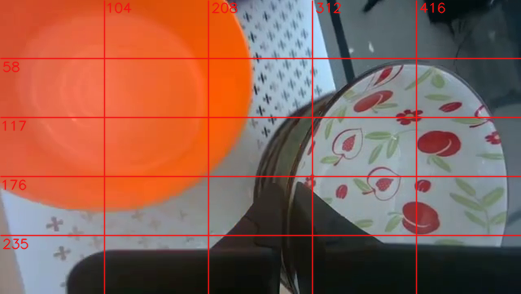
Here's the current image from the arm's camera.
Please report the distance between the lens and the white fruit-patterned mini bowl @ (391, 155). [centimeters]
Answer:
Close to 15.5cm.
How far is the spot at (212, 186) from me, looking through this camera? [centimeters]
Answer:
The camera is 17.7cm from the spot at (212, 186).
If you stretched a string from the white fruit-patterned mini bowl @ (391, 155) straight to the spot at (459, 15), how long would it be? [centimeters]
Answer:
roughly 258.7cm
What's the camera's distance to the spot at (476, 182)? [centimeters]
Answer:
It's about 14.2cm away.
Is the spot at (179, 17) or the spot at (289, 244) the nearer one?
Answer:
That's the spot at (289, 244).
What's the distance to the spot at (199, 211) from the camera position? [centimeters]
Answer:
It's roughly 17.2cm from the lens.
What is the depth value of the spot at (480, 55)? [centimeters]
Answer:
Roughly 206.2cm.
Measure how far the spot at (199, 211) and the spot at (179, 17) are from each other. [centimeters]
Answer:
The distance is about 11.9cm.
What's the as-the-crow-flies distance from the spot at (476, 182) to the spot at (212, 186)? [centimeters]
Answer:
My estimate is 15.3cm.
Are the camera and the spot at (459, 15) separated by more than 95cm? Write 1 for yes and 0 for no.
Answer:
1
